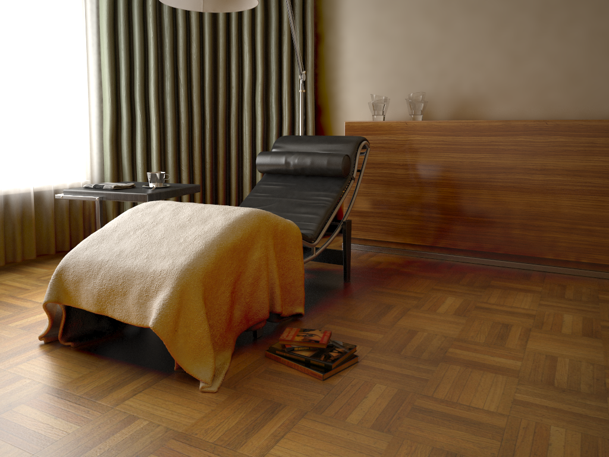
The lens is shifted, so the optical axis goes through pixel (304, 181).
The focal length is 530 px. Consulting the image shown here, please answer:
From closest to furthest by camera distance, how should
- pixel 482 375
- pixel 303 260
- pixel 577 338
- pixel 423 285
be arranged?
1. pixel 482 375
2. pixel 577 338
3. pixel 303 260
4. pixel 423 285

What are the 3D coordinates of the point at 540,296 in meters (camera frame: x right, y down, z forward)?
(1.19, 0.58, 2.65)

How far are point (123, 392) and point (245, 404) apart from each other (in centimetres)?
40

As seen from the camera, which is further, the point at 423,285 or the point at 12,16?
the point at 12,16

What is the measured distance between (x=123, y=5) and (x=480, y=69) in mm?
2459

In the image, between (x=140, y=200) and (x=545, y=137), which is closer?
(x=140, y=200)

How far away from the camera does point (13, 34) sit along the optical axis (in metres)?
3.06

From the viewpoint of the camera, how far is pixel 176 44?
370 centimetres

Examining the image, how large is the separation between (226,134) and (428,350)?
2.45 meters

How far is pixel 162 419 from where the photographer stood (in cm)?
150

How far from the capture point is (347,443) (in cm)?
139

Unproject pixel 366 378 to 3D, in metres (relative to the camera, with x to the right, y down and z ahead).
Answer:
(0.21, 0.66, 1.76)

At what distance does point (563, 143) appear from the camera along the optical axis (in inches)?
119

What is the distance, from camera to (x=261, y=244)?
2.06 m

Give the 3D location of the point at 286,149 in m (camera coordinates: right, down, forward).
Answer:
(-0.11, -0.19, 3.18)

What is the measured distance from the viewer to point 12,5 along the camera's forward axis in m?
3.05

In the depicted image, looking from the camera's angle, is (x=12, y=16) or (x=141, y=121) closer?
(x=12, y=16)

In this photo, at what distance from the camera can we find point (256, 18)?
3854 mm

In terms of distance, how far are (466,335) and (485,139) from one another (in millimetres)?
1459

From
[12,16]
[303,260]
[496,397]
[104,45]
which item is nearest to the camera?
[496,397]

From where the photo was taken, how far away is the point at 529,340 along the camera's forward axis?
2093 mm

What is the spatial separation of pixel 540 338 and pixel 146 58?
2.98 metres

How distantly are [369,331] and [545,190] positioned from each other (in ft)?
5.15
